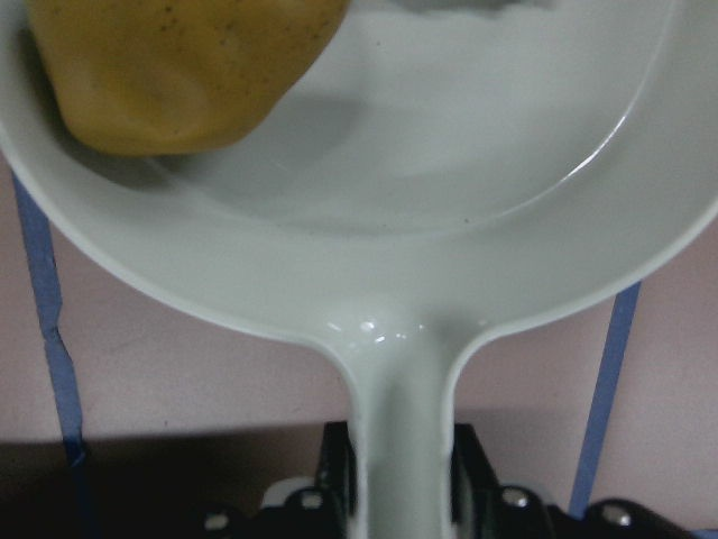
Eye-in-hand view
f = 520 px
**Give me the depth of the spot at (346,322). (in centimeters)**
15.4

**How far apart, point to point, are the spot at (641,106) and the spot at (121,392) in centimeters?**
23.0

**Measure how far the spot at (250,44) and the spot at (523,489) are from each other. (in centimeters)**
11.7

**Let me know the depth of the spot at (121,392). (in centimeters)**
22.3

